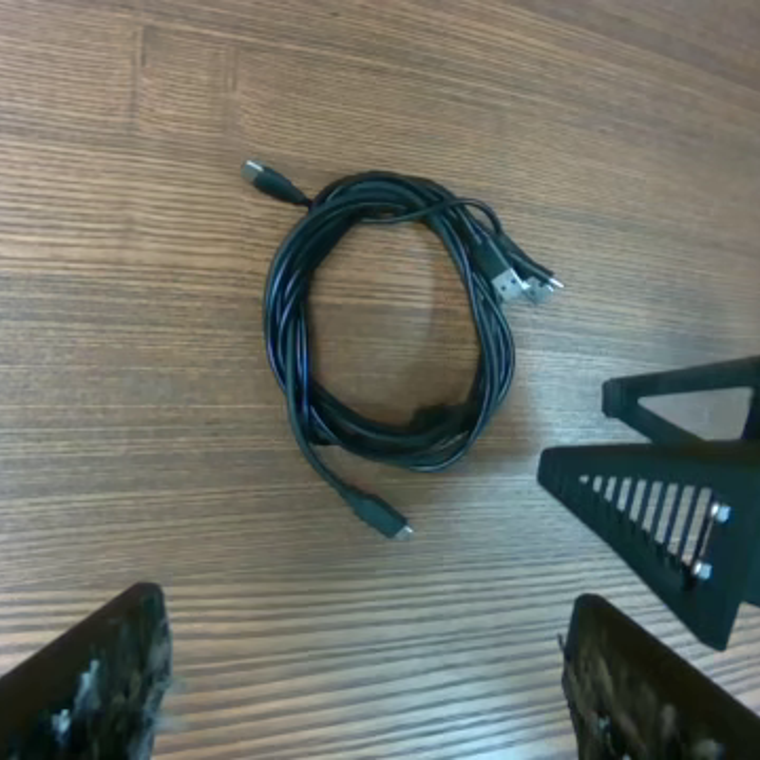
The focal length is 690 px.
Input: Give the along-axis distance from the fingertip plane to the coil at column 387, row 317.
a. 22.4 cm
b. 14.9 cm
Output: a
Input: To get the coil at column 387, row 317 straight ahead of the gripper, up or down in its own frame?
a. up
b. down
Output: b
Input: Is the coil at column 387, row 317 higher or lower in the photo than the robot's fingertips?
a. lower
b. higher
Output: b
